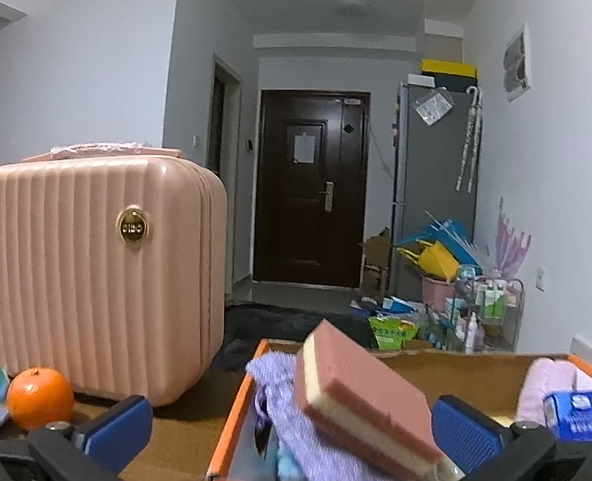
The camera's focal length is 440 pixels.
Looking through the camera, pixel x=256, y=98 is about 4.72 m away.
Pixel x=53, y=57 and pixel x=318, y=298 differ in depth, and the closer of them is pixel x=53, y=57.
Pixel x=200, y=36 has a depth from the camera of 3.02 m.
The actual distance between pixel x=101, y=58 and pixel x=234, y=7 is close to 1.59 m.
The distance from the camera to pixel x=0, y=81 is 2.75 m.
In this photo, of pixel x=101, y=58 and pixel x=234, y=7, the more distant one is pixel x=234, y=7.
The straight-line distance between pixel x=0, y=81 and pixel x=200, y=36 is 1.64 m.
